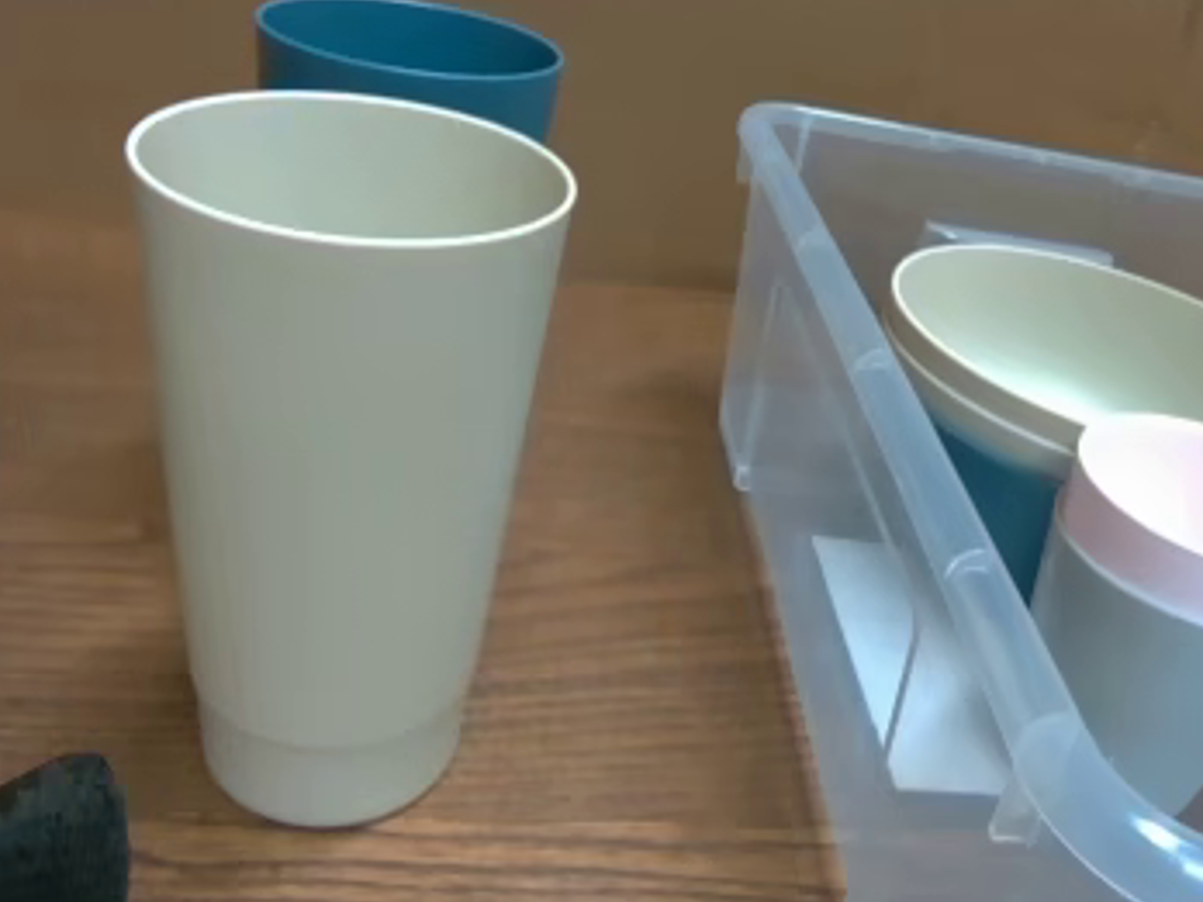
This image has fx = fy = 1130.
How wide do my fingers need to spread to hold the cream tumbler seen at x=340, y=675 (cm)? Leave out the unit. 7.4
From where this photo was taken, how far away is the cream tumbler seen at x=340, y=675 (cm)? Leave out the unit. 25.4
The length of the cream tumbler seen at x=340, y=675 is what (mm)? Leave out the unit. 176
